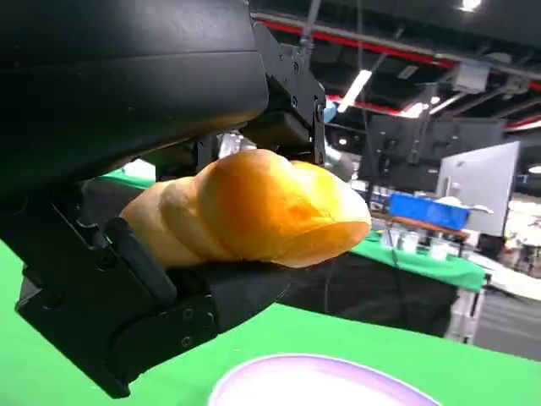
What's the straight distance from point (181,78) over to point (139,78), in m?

0.009

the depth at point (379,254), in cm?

99.1

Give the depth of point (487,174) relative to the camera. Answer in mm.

1323

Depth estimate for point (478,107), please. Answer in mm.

5208

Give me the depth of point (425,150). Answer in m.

2.283

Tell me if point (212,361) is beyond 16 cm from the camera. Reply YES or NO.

YES

